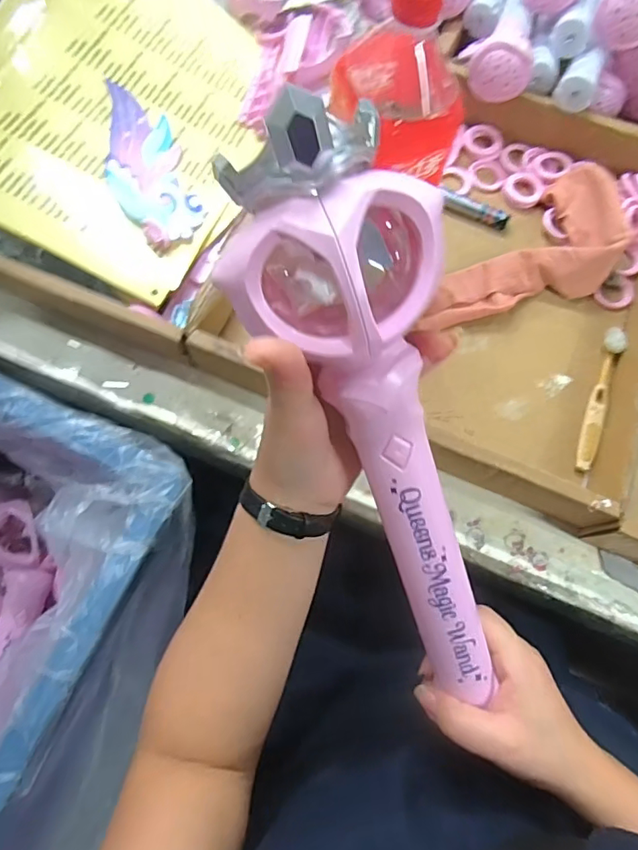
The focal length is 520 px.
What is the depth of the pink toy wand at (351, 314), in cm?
26.8
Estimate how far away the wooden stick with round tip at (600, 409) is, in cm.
45.4
